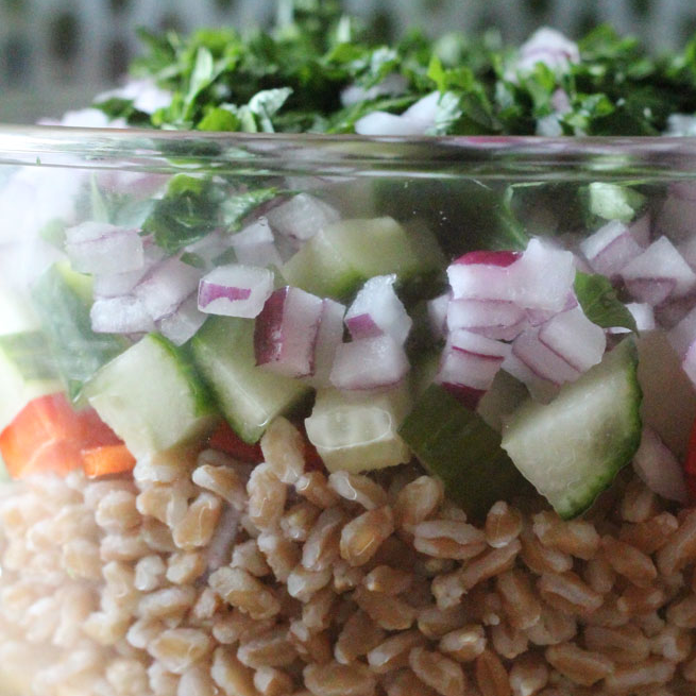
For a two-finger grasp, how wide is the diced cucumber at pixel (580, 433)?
0.015 metres.
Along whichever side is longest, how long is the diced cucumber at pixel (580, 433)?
0.022 metres.
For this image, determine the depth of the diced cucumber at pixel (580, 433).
0.292 metres.
